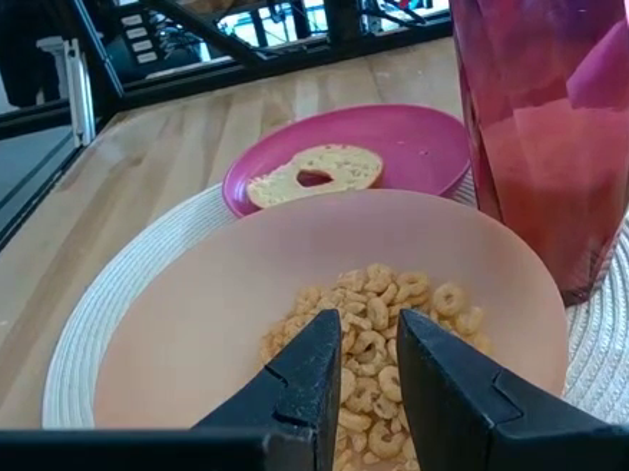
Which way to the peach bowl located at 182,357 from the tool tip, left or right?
left
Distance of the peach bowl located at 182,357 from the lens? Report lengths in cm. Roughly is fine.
21
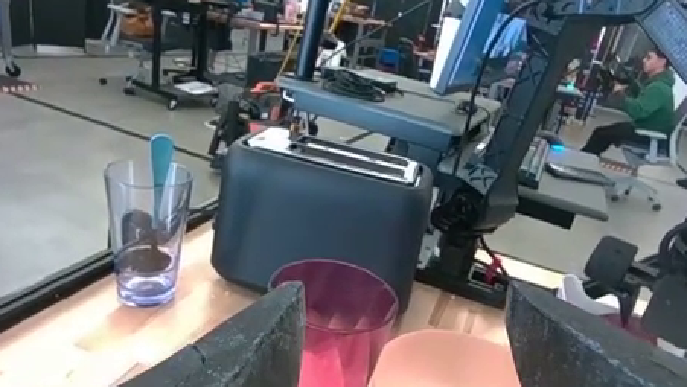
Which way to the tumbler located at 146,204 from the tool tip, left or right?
left
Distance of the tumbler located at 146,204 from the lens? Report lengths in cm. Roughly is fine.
49
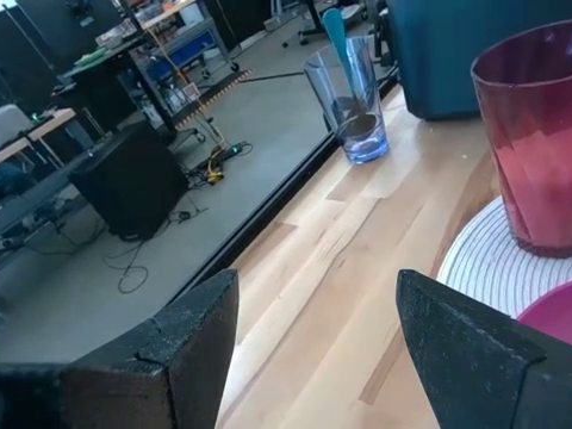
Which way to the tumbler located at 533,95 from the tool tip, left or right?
right
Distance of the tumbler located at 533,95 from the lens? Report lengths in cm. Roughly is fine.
22
